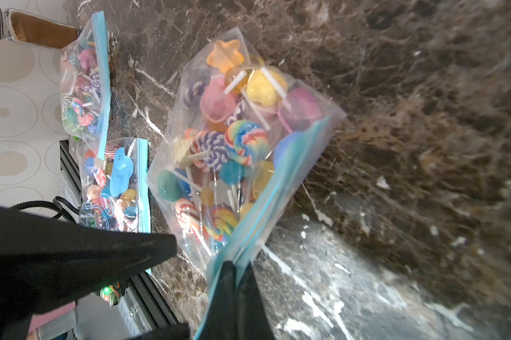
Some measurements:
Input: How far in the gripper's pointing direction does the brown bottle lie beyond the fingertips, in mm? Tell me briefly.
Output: I'd say 292 millimeters.
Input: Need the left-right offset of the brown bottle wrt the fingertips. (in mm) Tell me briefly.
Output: Around 310 millimeters left.
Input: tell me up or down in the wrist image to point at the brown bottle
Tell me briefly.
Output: It's up.
